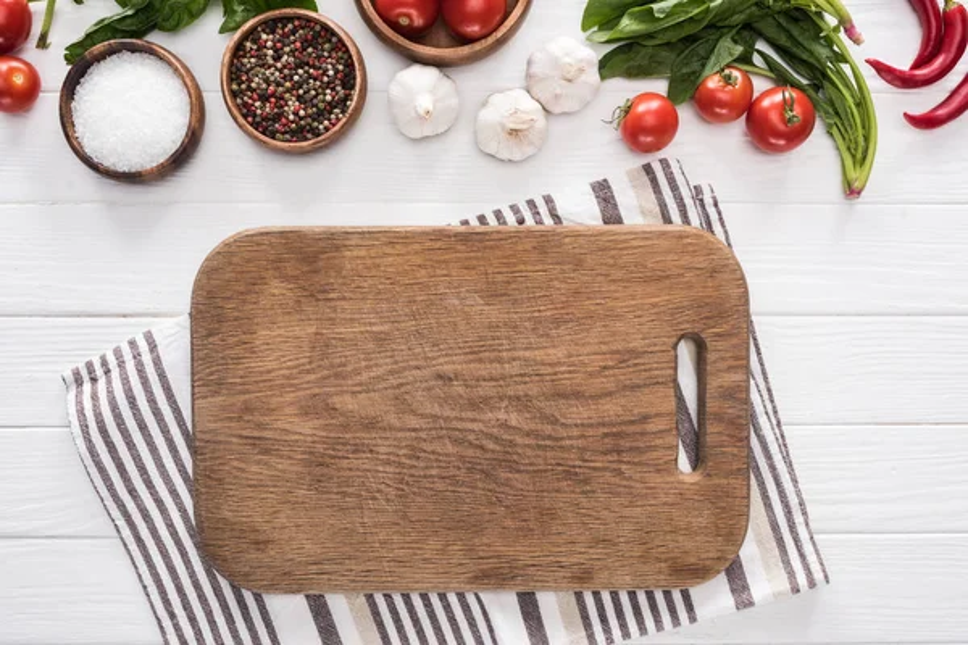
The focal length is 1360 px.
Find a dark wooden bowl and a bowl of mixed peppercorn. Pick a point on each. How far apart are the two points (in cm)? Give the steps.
Dark wooden bowl: pixel (178, 70), depth ≈ 86.9 cm
Bowl of mixed peppercorn: pixel (294, 79), depth ≈ 86.4 cm
Gap across the image ≈ 7.5 cm
Depth gap = 86.9 - 86.4 = 0.5 cm
Distance = √(gap across the image² + depth gap²) = √(7.5² + 0.5²) = 7.5 cm
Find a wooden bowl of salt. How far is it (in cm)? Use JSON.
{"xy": [131, 110], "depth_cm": 86.4}
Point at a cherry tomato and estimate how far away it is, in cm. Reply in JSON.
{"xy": [781, 120], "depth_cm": 87.5}
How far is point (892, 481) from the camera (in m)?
0.915
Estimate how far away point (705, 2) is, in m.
0.863
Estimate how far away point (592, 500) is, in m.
0.839
